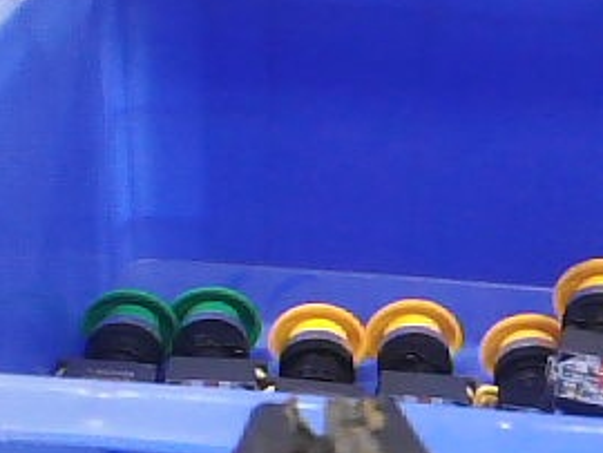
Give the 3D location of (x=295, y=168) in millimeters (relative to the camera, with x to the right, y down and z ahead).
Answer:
(-2, -25, 481)

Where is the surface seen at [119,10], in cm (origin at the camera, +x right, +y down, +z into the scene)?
(-7.4, -8.8, 45.1)

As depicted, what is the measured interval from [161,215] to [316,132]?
0.081m

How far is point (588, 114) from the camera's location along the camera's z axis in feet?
1.508

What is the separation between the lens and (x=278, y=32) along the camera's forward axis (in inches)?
17.85

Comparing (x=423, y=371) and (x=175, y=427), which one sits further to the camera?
(x=423, y=371)

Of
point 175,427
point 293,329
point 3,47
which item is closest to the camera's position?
point 175,427

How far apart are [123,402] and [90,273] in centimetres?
28.3

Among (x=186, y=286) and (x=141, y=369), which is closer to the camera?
(x=141, y=369)

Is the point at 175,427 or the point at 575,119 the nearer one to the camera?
the point at 175,427

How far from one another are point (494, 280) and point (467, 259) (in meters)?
0.016

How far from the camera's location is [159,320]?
418 millimetres

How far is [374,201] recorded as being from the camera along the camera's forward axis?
48.6 cm

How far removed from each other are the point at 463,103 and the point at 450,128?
0.012 meters

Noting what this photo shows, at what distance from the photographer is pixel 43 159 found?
14.88 inches

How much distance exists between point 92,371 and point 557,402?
15.7 centimetres

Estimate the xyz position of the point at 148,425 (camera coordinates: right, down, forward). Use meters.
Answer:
(-0.023, 0.030, 0.165)

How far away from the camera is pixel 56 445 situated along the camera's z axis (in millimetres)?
172

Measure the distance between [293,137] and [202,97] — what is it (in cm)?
4.3

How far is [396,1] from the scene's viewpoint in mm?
444

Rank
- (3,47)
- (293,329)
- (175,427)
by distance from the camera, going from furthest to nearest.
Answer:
(293,329)
(3,47)
(175,427)

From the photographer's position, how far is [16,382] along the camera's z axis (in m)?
0.172

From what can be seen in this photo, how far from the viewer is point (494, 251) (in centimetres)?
49.3
